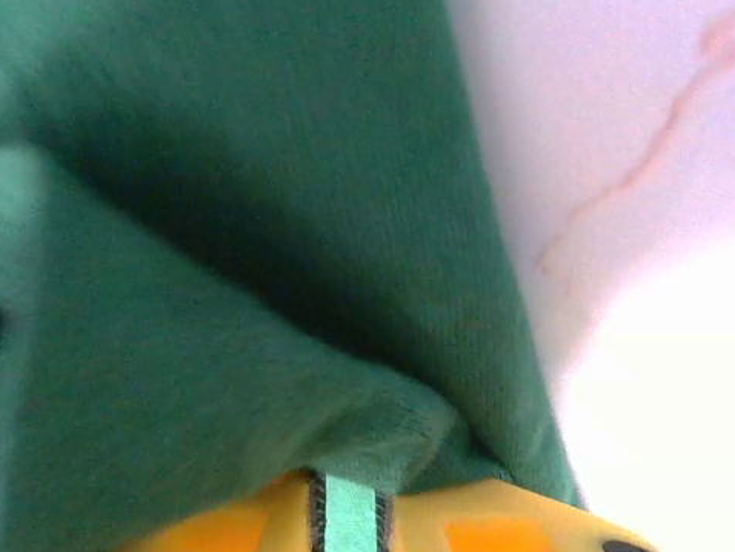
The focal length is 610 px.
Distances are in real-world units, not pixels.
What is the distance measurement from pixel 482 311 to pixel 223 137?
3.5 cm

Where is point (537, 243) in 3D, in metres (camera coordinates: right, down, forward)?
(0.018, -0.004, 0.066)

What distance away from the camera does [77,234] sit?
68 millimetres

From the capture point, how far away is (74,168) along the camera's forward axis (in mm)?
65

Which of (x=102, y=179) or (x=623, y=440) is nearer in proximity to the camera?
(x=102, y=179)

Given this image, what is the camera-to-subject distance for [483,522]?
71mm

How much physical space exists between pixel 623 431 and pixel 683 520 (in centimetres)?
2.5

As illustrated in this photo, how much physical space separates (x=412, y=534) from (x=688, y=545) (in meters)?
0.06

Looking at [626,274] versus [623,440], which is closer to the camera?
[626,274]

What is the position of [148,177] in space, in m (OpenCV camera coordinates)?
(-0.024, -0.011, 0.064)

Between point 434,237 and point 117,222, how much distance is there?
0.04 metres

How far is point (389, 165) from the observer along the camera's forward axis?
2.39 inches

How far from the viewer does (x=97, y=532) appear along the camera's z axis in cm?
6.3

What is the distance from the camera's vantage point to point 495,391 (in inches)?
3.07

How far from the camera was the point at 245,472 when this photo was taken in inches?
2.70

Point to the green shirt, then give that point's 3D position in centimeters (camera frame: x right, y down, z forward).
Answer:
[208, 197], at (-1.7, -0.9, 6.5)

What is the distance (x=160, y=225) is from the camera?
6.8 centimetres
